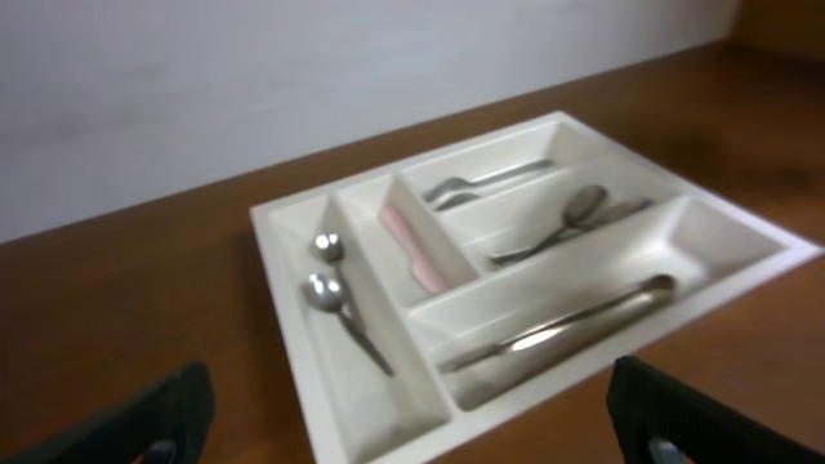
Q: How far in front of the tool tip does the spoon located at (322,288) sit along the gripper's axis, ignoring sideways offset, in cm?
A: 26.7
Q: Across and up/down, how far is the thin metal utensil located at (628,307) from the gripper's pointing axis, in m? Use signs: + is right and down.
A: (0.198, 0.158)
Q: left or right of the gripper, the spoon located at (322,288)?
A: left
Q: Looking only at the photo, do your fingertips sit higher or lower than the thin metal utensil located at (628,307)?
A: lower
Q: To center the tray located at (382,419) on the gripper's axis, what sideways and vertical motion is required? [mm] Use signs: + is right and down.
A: (-24, 201)
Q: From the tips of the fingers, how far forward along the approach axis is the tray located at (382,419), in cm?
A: 15.7
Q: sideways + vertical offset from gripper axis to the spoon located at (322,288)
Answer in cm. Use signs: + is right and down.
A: (-8.7, 15.2)
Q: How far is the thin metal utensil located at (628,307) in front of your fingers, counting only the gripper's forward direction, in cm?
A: 24.3
